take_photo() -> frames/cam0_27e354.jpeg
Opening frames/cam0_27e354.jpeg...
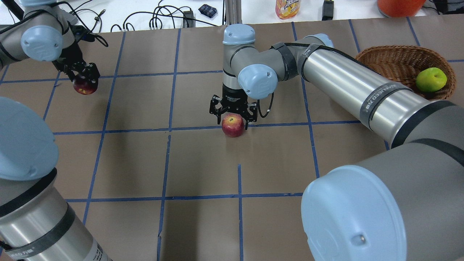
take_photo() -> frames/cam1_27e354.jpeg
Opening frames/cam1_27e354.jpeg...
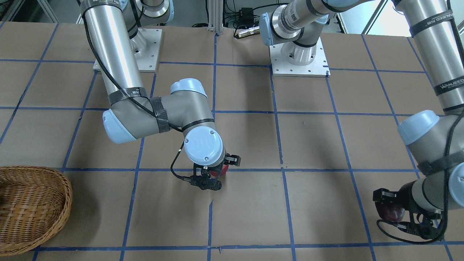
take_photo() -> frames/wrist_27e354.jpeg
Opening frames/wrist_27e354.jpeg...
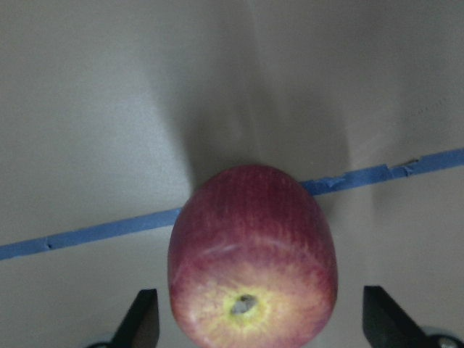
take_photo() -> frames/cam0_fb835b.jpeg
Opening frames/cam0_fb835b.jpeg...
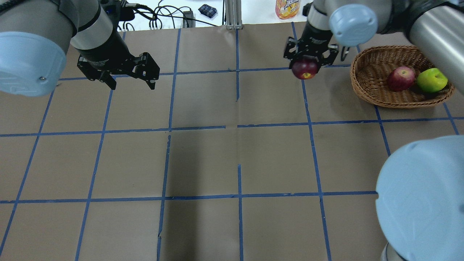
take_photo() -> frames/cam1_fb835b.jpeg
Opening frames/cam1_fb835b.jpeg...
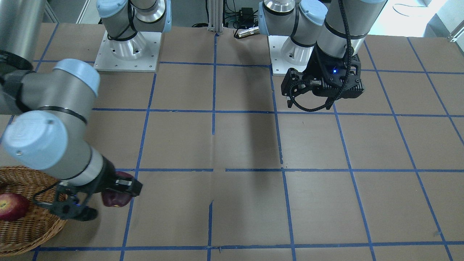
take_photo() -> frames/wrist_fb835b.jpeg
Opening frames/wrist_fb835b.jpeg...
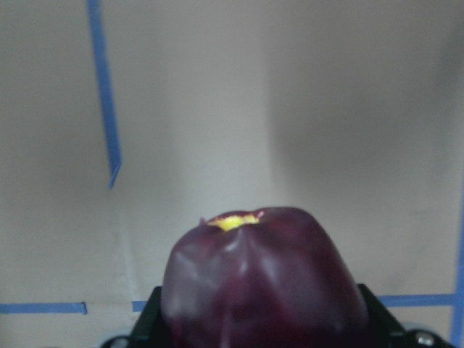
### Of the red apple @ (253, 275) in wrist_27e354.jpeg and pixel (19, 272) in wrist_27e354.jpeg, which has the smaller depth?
the red apple @ (253, 275) in wrist_27e354.jpeg

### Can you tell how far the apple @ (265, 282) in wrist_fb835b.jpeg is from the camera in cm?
12.3 centimeters

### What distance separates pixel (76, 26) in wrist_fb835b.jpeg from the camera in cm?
27.2 centimeters

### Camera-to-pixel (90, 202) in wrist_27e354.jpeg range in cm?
18.1 centimeters

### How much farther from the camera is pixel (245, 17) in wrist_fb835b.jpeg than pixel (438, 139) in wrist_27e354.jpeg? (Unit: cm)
10.2 centimeters

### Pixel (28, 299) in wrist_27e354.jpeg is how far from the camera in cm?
21.7 centimeters

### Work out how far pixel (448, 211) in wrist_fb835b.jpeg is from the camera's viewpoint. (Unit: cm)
28.4 centimeters

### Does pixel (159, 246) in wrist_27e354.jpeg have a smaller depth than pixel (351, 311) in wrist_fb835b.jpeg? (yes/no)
no

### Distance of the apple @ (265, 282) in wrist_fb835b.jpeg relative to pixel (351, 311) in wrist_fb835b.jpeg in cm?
3.4 centimeters

